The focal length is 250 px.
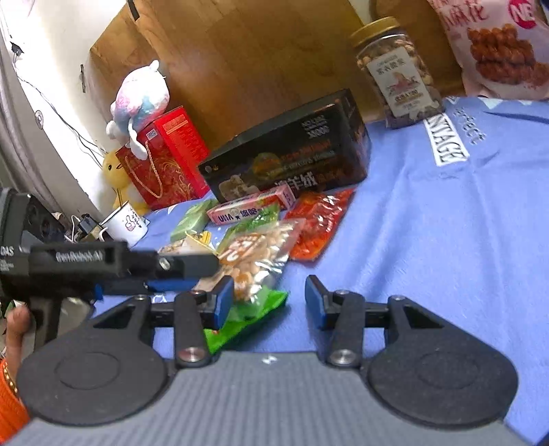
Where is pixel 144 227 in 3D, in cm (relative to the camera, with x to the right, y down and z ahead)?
(-27.3, 1.9, 52.6)

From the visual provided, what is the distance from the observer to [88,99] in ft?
2.038

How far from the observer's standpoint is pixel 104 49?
1.533 ft

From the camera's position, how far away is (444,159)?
0.593 feet

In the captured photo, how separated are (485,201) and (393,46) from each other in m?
0.241

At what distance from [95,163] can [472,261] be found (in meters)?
0.988

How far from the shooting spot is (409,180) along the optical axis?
0.185 meters

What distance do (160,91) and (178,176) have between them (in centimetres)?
19.0

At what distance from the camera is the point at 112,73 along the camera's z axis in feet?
1.695

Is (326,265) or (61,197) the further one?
(61,197)

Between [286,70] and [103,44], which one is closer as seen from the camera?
[286,70]

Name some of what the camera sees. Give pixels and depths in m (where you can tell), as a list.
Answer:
- white mug (127, 226): 0.487 m
- red gift box (161, 161): 0.495 m
- nut bag (254, 257)
- nut jar (398, 72): 0.258 m

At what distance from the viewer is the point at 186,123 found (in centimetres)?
50.5

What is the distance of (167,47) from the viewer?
0.437 m

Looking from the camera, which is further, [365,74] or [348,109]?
[365,74]

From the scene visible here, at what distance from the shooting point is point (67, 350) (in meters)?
0.045

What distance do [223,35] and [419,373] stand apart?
1.726 feet

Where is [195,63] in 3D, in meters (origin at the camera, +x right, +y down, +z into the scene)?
(-0.148, -0.325, 0.448)
